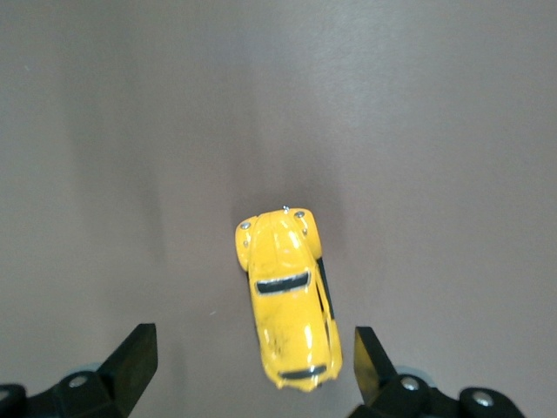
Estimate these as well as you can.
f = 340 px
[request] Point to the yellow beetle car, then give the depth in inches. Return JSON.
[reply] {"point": [287, 296], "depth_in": 6.7}
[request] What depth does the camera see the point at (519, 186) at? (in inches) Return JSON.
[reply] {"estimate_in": 7.6}
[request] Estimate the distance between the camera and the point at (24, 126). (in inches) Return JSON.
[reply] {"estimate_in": 8.2}
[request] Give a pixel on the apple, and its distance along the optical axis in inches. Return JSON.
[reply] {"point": null, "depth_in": null}
